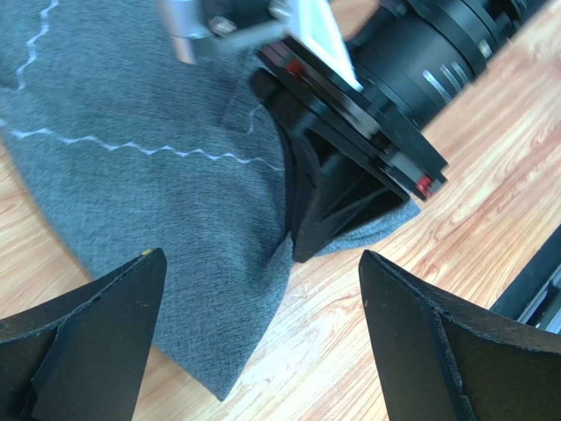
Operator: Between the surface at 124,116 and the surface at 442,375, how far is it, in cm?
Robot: Roughly 23.9 cm.
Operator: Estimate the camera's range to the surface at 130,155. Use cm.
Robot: Depth: 24.3 cm.
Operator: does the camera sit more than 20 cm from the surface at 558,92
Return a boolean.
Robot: True
